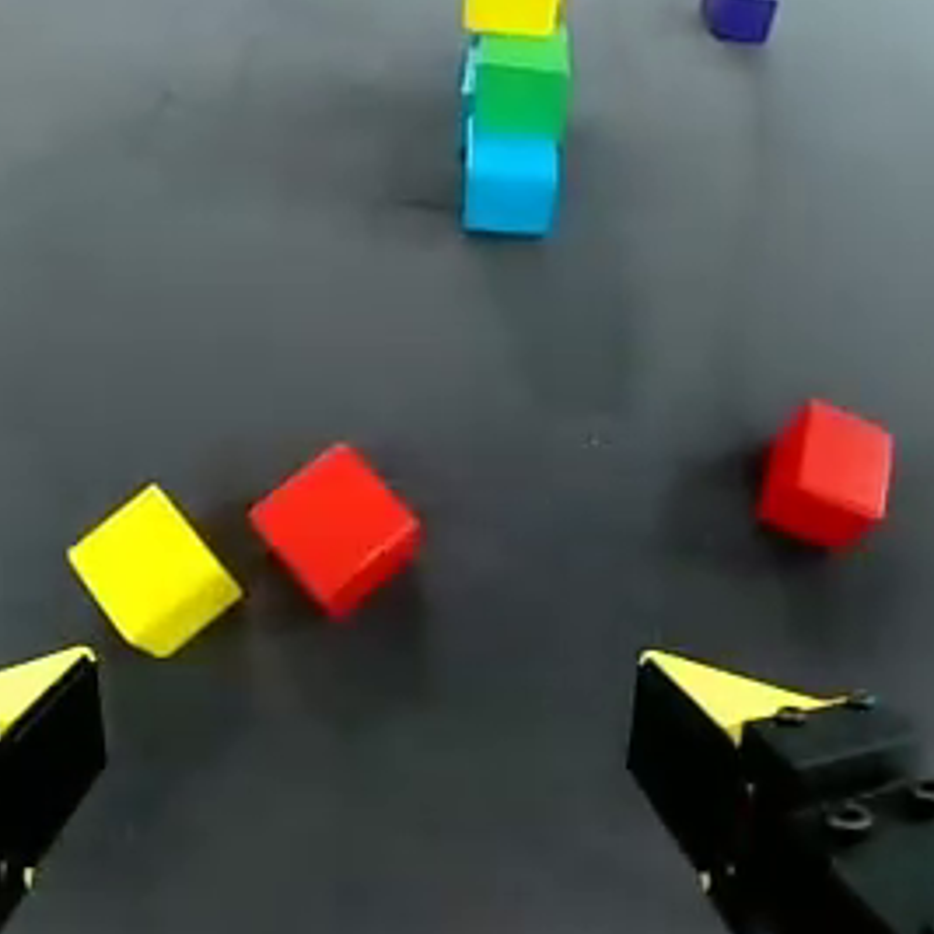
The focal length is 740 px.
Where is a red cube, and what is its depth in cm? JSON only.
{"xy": [334, 519], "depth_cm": 18.0}
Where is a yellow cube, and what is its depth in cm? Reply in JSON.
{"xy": [145, 568], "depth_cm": 17.6}
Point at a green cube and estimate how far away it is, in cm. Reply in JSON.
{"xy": [519, 64], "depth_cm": 21.5}
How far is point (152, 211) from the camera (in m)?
0.274
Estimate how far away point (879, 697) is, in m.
0.168
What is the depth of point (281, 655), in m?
0.192
